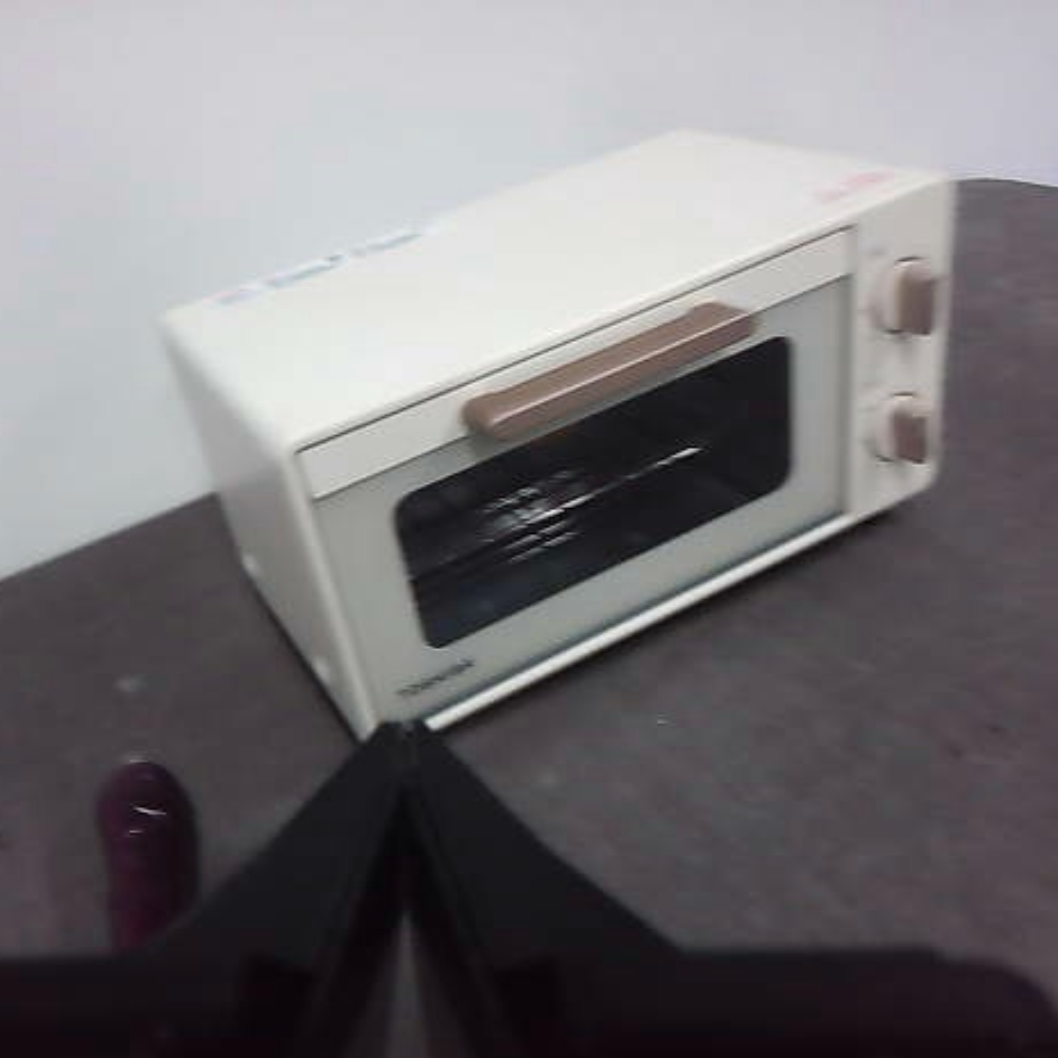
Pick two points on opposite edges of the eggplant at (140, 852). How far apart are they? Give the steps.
Real size ≈ 4.6 cm
Endpoints: (102, 857), (199, 845)
Size in pixels = √((199 - 102)² + (857 - 845)²) = 98 px
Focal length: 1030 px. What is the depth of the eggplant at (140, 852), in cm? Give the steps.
Distance from the camera = focal length × real size / size in pixels = 1030 × 4.6 / 98 = 48.3 cm
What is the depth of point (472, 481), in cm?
47.0
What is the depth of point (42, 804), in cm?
58.3
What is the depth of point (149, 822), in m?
0.497
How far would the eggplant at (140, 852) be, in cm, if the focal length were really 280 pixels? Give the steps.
Distance from the camera = focal length × real size / size in pixels = 280 × 4.6 / 98 = 13.1 cm
